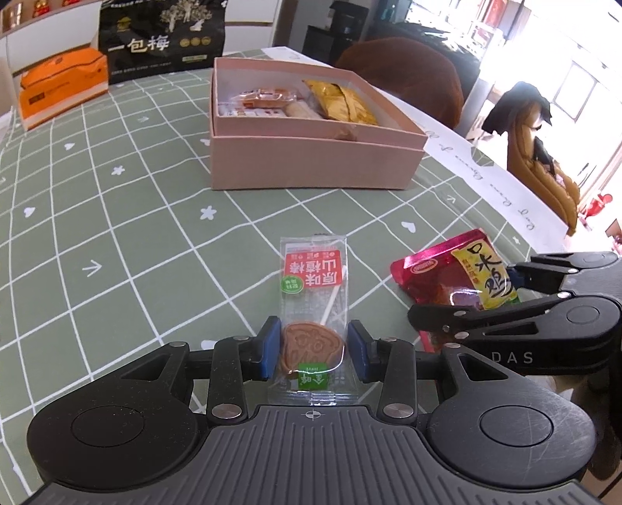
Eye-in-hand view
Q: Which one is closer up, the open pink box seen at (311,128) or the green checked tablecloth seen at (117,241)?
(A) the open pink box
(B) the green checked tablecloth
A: B
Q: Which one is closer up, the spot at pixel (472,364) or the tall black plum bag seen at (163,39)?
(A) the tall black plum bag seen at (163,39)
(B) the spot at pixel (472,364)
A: B
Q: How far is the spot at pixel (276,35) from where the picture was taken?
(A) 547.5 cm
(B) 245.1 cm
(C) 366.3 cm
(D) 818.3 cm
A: B
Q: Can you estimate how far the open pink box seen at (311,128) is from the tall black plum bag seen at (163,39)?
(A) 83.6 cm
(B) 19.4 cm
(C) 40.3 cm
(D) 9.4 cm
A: C
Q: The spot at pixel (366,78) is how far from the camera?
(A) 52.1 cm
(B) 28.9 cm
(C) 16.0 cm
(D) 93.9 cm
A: D
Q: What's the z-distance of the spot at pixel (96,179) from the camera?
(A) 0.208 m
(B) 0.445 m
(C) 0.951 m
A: A
